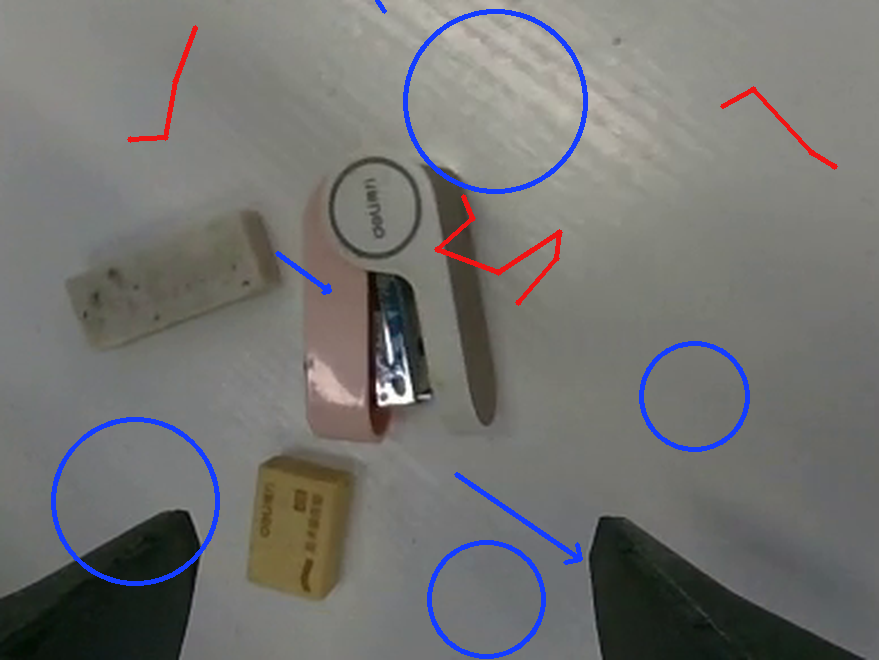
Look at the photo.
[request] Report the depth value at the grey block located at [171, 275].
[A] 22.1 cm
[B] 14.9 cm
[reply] A
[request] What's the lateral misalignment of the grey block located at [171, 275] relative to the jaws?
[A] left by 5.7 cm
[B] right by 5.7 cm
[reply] A
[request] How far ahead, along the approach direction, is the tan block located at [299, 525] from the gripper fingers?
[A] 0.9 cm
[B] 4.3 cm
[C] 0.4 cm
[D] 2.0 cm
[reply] B
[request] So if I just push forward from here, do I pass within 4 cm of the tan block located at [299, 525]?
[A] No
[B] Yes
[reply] A
